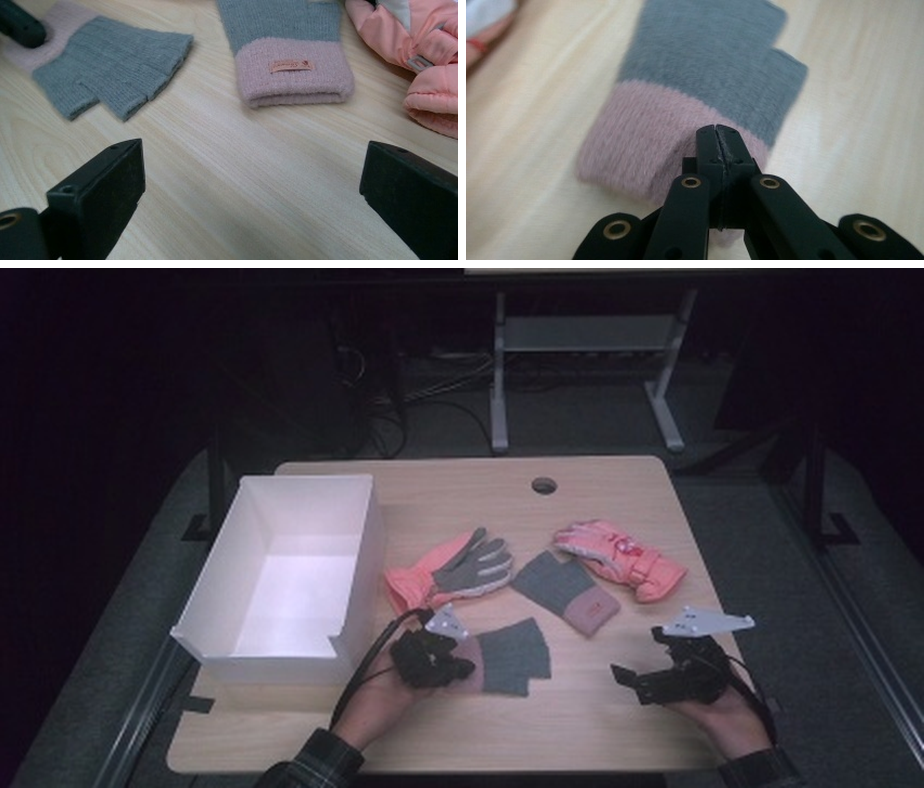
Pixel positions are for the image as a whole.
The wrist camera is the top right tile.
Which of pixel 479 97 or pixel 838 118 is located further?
pixel 838 118

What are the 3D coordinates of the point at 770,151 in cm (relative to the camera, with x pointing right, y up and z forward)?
(4.2, -1.2, 13.1)

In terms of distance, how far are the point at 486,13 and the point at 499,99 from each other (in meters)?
0.042

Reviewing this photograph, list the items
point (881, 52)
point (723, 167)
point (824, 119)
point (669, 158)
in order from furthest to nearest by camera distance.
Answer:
point (881, 52), point (824, 119), point (669, 158), point (723, 167)

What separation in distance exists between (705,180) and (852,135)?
0.377 feet

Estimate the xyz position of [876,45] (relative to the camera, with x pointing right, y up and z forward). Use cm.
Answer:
(13.0, 6.1, 16.7)

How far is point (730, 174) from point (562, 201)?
0.084m

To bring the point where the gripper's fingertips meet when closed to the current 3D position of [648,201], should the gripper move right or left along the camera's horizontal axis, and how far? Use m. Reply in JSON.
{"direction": "left", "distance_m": 0.028}

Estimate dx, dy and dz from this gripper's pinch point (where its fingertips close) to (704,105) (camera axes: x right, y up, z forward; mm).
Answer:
(-5, 20, 11)

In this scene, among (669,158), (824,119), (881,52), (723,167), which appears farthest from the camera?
(881,52)

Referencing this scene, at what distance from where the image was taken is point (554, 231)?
0.107m

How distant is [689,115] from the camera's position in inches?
4.54

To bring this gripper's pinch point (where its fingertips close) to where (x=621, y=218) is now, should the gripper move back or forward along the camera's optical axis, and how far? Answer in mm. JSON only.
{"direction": "back", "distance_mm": 53}

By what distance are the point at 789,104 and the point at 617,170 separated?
0.105 m

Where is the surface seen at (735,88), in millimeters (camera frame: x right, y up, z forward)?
(24, 25, 139)

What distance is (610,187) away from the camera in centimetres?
9.9

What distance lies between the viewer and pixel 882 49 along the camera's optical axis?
16.6 centimetres

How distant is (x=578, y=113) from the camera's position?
12.6cm

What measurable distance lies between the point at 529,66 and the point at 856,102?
7.78 inches

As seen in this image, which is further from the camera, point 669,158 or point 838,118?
point 838,118

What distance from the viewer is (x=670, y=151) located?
10.0 centimetres

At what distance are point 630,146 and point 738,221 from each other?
0.171 feet

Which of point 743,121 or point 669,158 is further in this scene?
point 743,121

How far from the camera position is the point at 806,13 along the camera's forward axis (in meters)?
0.169

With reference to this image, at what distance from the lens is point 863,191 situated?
0.130 meters

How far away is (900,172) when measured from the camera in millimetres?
136

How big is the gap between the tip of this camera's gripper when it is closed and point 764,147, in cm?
3.2
